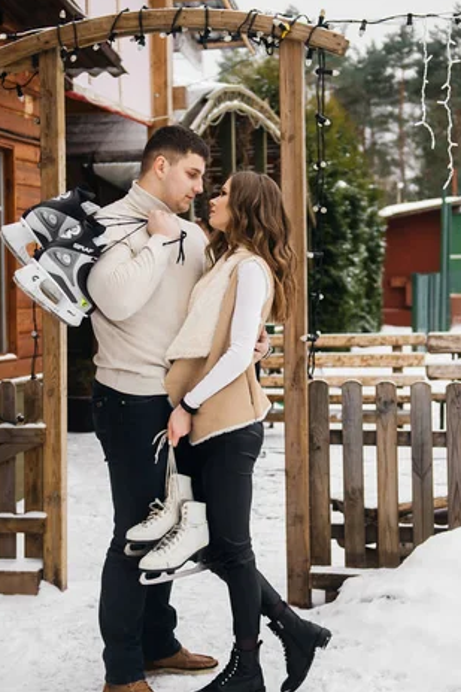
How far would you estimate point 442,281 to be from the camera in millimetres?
20843

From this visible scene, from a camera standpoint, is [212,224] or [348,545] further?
[348,545]

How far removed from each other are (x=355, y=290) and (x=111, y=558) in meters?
15.6

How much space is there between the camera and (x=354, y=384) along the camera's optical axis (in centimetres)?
529

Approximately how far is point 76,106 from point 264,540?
6844 millimetres

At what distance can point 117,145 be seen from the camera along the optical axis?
12.3m

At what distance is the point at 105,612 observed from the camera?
389 cm

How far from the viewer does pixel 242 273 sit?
3.78 metres

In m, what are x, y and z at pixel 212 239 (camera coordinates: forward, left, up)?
(4.12, 0.08, 0.45)

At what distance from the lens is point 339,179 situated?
1977 cm

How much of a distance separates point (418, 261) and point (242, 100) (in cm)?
1847

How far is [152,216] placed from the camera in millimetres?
3773

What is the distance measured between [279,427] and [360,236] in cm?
811

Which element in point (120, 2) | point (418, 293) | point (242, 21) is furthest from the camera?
point (418, 293)

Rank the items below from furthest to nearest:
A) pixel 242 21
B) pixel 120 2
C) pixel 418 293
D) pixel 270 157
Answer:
pixel 418 293, pixel 270 157, pixel 120 2, pixel 242 21

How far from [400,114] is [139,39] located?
146ft

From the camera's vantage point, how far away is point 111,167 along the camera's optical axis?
11980mm

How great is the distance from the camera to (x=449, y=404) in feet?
17.4

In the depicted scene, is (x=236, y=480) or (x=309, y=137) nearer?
(x=236, y=480)

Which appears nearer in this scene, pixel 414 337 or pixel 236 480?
pixel 236 480

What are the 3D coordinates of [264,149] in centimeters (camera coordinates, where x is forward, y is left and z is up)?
(1659, -59, 335)

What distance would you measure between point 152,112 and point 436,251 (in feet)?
67.1

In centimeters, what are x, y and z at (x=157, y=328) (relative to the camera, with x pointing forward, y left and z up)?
(386, 29, 7)
